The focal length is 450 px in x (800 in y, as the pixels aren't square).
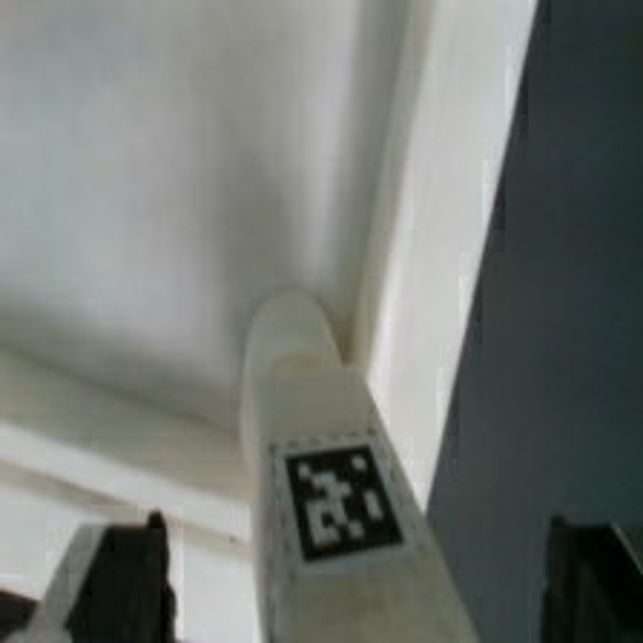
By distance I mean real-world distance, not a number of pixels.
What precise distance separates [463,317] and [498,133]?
0.031 m

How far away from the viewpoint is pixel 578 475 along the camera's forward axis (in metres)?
0.186

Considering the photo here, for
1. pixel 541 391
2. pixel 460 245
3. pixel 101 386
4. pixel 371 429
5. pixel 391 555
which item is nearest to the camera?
pixel 391 555

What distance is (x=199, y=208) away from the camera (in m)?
0.146

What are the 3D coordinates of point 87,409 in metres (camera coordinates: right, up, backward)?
(-0.074, -0.016, -0.142)

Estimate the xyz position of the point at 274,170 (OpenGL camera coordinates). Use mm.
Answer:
(-17, 27, -146)

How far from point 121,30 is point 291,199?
2.24 inches

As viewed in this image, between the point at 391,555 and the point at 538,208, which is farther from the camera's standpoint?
the point at 538,208

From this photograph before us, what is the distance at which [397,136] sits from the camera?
0.137 metres

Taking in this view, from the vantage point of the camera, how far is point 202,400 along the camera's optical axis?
0.157 m

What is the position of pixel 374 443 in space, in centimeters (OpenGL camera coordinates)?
(1.1, -1.7, -10.5)

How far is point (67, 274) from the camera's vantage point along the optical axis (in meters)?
0.144

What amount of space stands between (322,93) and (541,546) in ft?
0.456

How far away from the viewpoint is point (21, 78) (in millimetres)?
133

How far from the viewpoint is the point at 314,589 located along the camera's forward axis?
0.257 ft

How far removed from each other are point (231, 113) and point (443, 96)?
6.4cm

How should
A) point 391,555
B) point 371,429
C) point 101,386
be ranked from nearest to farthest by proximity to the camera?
1. point 391,555
2. point 371,429
3. point 101,386

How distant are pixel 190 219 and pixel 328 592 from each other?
92 mm

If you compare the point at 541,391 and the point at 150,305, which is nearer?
the point at 150,305

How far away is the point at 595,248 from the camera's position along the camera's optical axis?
0.169 m

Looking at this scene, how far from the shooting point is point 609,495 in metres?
0.190

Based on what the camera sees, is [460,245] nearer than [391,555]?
No

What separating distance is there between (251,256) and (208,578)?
59mm
